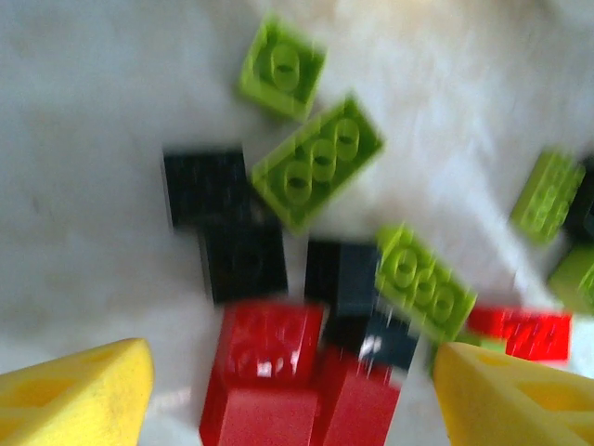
### Leave the rightmost of the two items and take the other. Which one gets taken, the red studded plastic brick at (536, 334) or the lime brick at (314, 163)? Format: JSON
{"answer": "the lime brick"}

### Suppose the lime brick at (314, 163) is rotated so it points at the red studded plastic brick at (536, 334). Does it then point right or left in the camera's view? Format: JSON
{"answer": "right"}

### Counting pixel rows from the top of the image, which of the red studded plastic brick at (536, 334) or the lime brick at (314, 163) has the lower row index? Format: JSON
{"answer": "the lime brick"}

